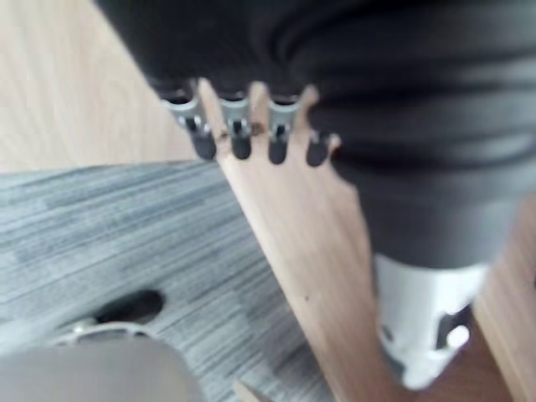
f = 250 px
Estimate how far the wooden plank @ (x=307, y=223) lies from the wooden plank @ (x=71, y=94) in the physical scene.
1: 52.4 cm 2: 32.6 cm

1

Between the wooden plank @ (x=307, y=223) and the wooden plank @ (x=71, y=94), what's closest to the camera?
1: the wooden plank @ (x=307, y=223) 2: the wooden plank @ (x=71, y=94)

2

